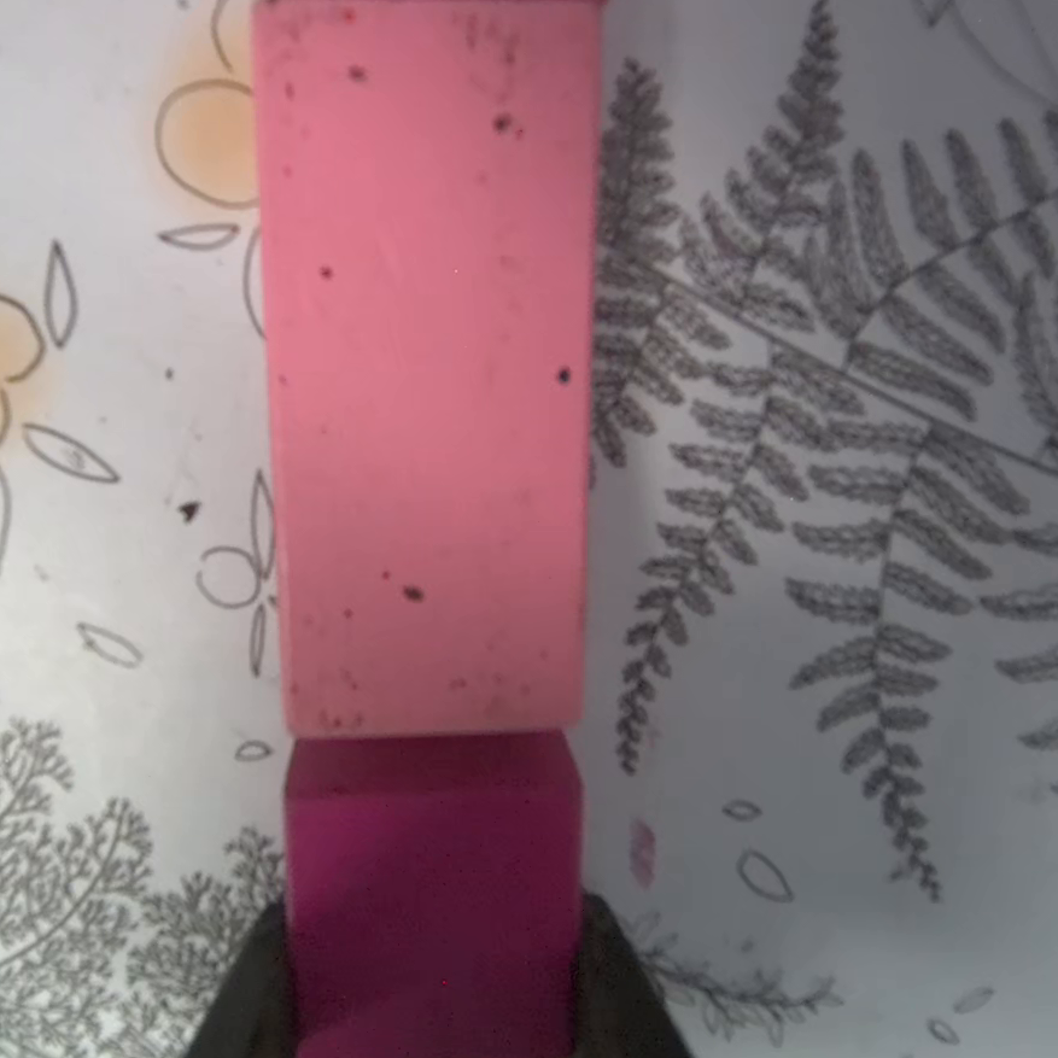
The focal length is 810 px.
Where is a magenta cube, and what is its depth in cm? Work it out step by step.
Position in the image: (428, 910)
Edges: (287, 909), (580, 900)
Size in the image = √((580 − 287)² + (909 − 900)²) = 293 px
Real size ≈ 2.9 cm
Depth = focal length × real size ÷ size in the image = 810 × 2.9 ÷ 293 = 8.0 cm
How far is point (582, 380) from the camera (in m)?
0.07
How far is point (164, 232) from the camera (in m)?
0.08
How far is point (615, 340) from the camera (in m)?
0.09
